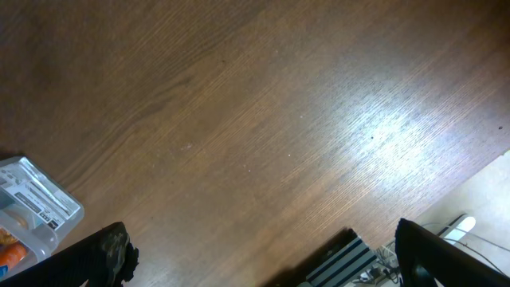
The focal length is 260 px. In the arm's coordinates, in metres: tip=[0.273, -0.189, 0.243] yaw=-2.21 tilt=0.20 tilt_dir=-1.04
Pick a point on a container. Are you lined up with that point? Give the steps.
Container: at (41, 211)
Where the gripper would land: (238, 122)
Offset right in the picture ≈ -0.224 m
Offset up in the picture ≈ -0.092 m
Picture right, in the arm's axes = (cos(yaw), sin(yaw)) = (cos(-2.21), sin(-2.21)) = (-0.597, -0.803)
Picture up, in the arm's axes = (-sin(yaw), cos(yaw)) = (0.803, -0.597)
Move = offset right × picture right + offset up × picture up = -0.224 × (-0.597, -0.803) + (-0.092) × (0.803, -0.597) = (0.060, 0.235) m
New position = tip + move = (0.273, -0.189) + (0.060, 0.235) = (0.333, 0.046) m
Distance to move = √(0.060² + 0.235²) = 0.243 m
Lined up (within 0.02 m)? 0.243 ≥ 0.02, so no
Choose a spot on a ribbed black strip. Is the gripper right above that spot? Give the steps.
Ribbed black strip: at (353, 246)
Where the gripper would land: (238, 122)
Offset right in the picture ≈ 0.174 m
Offset up in the picture ≈ -0.191 m
Picture right, in the arm's axes = (cos(yaw), sin(yaw)) = (cos(-2.21), sin(-2.21)) = (-0.597, -0.803)
Picture up, in the arm's axes = (-sin(yaw), cos(yaw)) = (0.803, -0.597)
Move = offset right × picture right + offset up × picture up = 0.174 × (-0.597, -0.803) + (-0.191) × (0.803, -0.597) = (-0.257, -0.026) m
New position = tip + move = (0.273, -0.189) + (-0.257, -0.026) = (0.016, -0.215) m
Distance to move = √((-0.257)² + (-0.026)²) = 0.258 m
Lined up (within 0.02 m)? 0.258 ≥ 0.02, so no
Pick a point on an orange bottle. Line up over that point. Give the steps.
Orange bottle: at (13, 253)
Where the gripper would land: (238, 122)
Offset right in the picture ≈ -0.313 m
Offset up in the picture ≈ -0.183 m
Picture right, in the arm's axes = (cos(yaw), sin(yaw)) = (cos(-2.21), sin(-2.21)) = (-0.597, -0.803)
Picture up, in the arm's axes = (-sin(yaw), cos(yaw)) = (0.803, -0.597)
Move = offset right × picture right + offset up × picture up = -0.313 × (-0.597, -0.803) + (-0.183) × (0.803, -0.597) = (0.040, 0.361) m
New position = tip + move = (0.273, -0.189) + (0.040, 0.361) = (0.313, 0.172) m
Distance to move = √(0.040² + 0.361²) = 0.363 m
Lined up already (within 0.02 m)? 0.363 ≥ 0.02, so no
